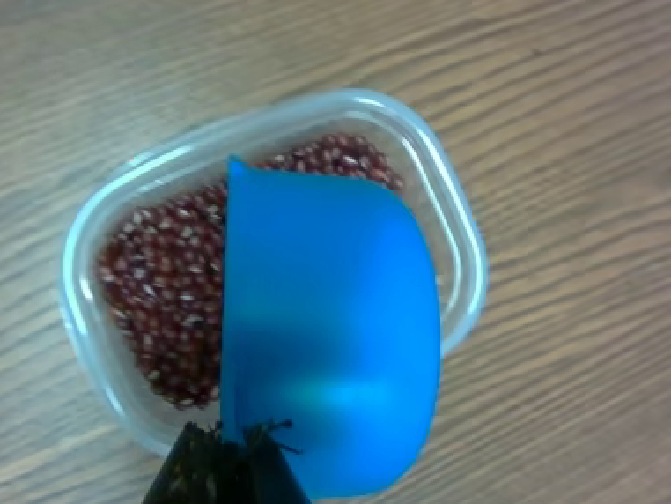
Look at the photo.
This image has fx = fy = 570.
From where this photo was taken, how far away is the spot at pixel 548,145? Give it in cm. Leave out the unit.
33.8
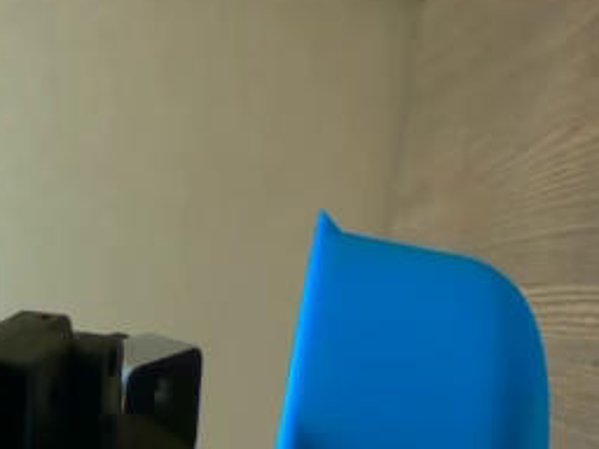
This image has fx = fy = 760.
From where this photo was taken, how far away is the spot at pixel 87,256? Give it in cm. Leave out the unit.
80.9
